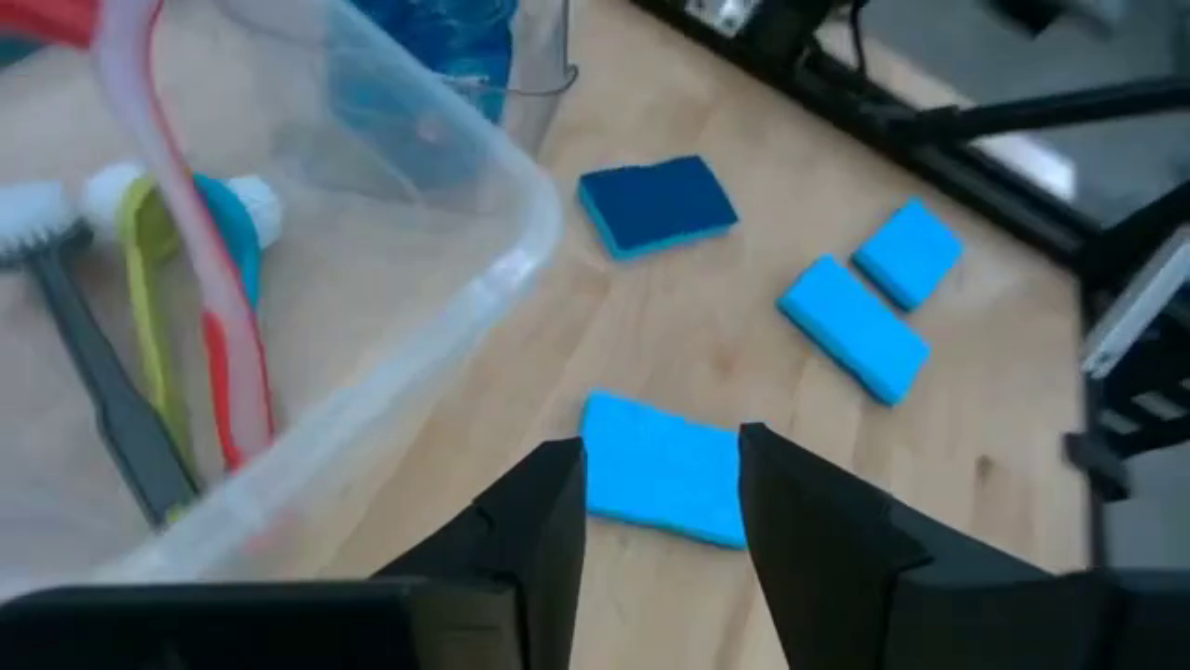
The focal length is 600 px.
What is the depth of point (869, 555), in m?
0.06
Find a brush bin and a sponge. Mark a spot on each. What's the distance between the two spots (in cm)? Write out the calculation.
Brush bin: at (335, 335), depth ~ 31.2 cm
Sponge: at (664, 464), depth ~ 32.0 cm
Difference across the image ~ 18.5 cm
Depth difference = 32.0 - 31.2 = 0.8 cm
Total distance = sqrt(difference across the image**2 + depth difference**2) = sqrt(18.5**2 + 0.8**2) = 18.5 cm
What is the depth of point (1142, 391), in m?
0.60
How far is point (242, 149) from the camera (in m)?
0.34
